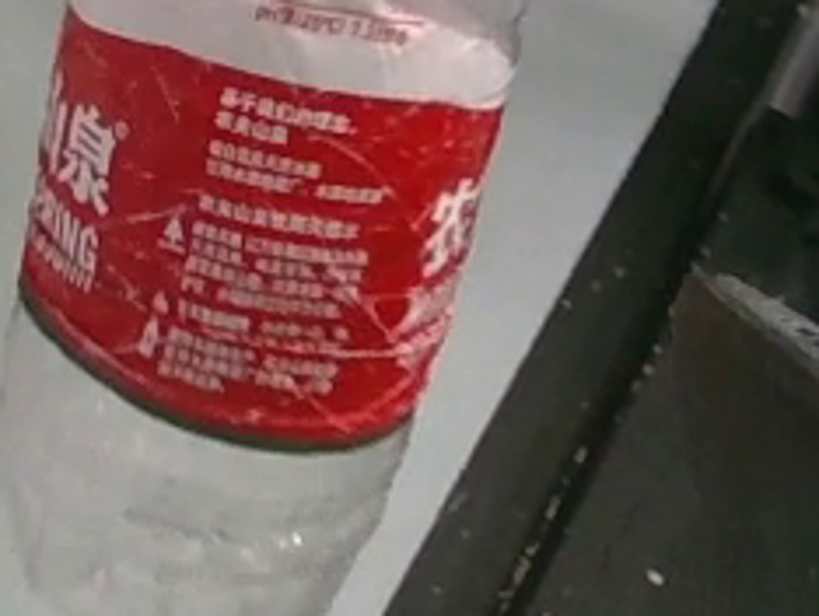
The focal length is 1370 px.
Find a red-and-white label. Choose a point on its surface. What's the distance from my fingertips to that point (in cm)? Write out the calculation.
Where the fingertips would meet: pixel (271, 306), depth ≈ 14.9 cm
Red-and-white label: pixel (271, 131), depth ≈ 16.3 cm
Forward = object depth − fingertip depth = 16.3 − 14.9 = 1.4 cm
Right of the fingertips ≈ 0.0 cm
Down from the fingertips ≈ -1.9 cm
Straight-line distance = √(forward² + right² + down²) = √(1.4² + 0.0² + (-1.9)²) = 2.4 cm
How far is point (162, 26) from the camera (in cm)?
16.4
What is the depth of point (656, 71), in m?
0.521
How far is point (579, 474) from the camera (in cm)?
43.7
